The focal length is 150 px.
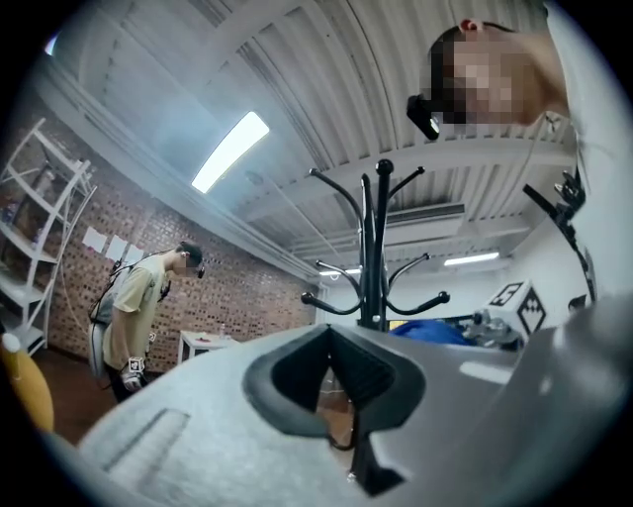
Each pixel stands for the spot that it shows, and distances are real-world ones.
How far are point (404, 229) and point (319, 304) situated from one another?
2127 millimetres

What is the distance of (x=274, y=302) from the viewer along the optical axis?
3.043 m

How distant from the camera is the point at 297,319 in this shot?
3624mm

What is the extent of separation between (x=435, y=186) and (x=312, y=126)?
1.627 metres

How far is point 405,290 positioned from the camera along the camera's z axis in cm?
339.1

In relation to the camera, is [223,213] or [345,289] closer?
[223,213]

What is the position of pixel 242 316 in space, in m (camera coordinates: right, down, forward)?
(-1.380, 1.138, 2.320)

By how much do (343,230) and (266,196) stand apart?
142.0 cm

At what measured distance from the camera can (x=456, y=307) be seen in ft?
8.840

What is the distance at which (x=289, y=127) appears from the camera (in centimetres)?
117.3

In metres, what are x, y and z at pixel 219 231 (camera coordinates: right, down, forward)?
(-1.647, -0.330, 2.114)

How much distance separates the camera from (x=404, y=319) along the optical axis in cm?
331.2

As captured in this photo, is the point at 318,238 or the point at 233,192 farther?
the point at 318,238

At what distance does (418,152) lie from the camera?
1148 mm

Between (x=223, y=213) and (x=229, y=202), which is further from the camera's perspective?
(x=229, y=202)

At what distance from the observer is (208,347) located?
1283 mm

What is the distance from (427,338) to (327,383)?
9.798 feet

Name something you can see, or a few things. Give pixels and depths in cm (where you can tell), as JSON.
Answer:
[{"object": "rack", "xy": [375, 247]}, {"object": "cloth", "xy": [436, 329], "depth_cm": 12.5}]
